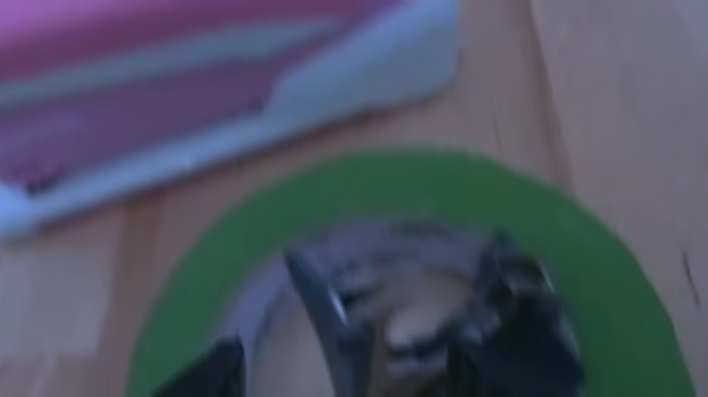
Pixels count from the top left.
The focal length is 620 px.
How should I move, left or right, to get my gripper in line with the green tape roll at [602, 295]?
Right.
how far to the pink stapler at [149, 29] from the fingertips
10 cm.
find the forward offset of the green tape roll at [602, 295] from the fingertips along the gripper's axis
2 cm.
